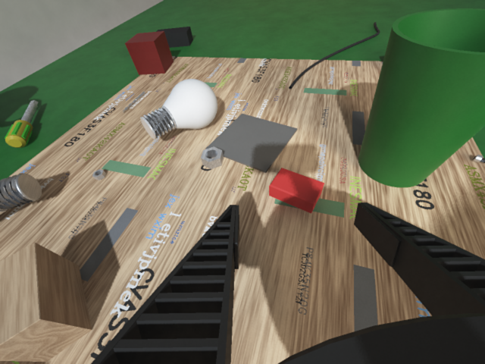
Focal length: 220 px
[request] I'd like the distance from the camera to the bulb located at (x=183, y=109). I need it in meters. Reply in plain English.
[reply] It's roughly 0.219 m from the lens.
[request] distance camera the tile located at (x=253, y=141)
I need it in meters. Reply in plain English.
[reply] The depth is 0.229 m.
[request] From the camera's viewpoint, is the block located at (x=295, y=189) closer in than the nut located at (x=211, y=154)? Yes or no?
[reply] yes
